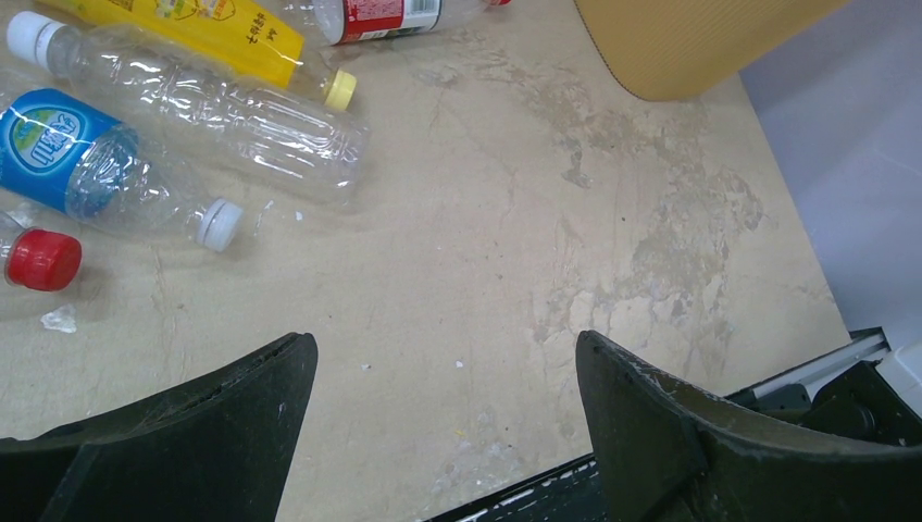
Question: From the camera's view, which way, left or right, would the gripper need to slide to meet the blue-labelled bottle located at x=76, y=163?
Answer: left

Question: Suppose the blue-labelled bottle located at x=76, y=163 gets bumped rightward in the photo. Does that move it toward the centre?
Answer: yes

